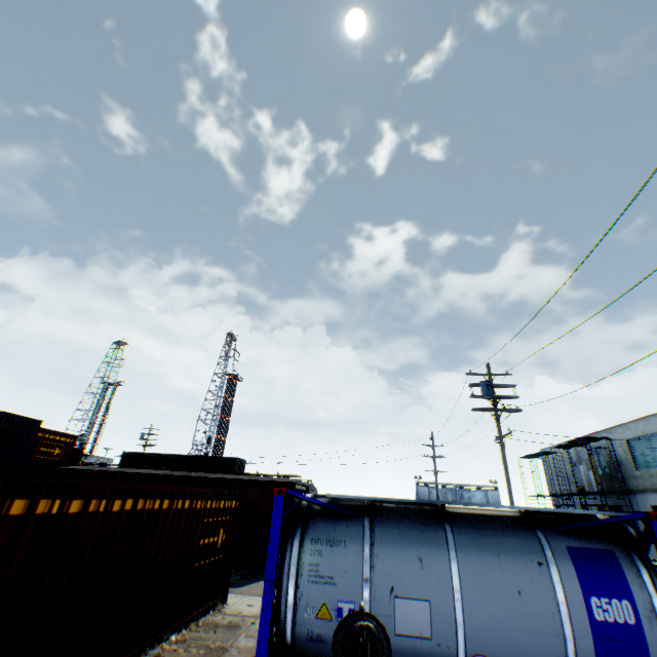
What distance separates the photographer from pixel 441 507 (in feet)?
21.6

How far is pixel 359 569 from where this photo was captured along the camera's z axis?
5.86 m

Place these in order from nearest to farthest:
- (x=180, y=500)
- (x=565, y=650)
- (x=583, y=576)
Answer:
(x=565, y=650)
(x=583, y=576)
(x=180, y=500)

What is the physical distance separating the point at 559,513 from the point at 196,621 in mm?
8685

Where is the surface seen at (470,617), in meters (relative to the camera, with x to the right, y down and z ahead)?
(2.33, 4.73, 5.38)

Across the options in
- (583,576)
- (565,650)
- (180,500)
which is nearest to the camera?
(565,650)

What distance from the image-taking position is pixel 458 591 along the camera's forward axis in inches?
218

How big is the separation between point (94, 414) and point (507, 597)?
9482 cm

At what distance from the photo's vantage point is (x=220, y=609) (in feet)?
29.7

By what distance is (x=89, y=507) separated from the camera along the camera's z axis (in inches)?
201

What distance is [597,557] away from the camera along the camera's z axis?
5.64m

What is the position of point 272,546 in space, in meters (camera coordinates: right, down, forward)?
(-1.05, 4.08, 6.14)

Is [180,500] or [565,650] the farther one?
[180,500]

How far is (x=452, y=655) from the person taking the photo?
5.29m

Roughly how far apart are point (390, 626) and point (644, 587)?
4.15 metres

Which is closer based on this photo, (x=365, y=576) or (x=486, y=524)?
(x=365, y=576)

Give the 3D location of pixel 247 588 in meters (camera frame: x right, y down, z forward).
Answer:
(-2.76, 8.92, 11.26)

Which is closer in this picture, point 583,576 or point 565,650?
point 565,650

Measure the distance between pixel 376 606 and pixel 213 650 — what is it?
3843 millimetres

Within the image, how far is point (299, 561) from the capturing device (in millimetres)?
6027

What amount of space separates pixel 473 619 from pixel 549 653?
1.15 meters

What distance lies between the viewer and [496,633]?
527cm

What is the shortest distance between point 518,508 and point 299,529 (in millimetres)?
4151
